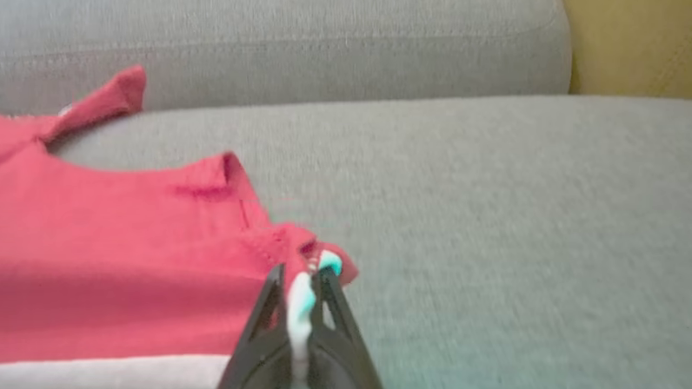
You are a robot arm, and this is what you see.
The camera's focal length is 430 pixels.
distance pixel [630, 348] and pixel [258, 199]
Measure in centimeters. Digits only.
14.4
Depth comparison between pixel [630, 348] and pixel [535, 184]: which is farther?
pixel [535, 184]
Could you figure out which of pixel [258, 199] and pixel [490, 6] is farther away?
pixel [490, 6]
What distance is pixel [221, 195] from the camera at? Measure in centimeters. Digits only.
17.9
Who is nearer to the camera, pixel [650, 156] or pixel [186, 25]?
pixel [650, 156]
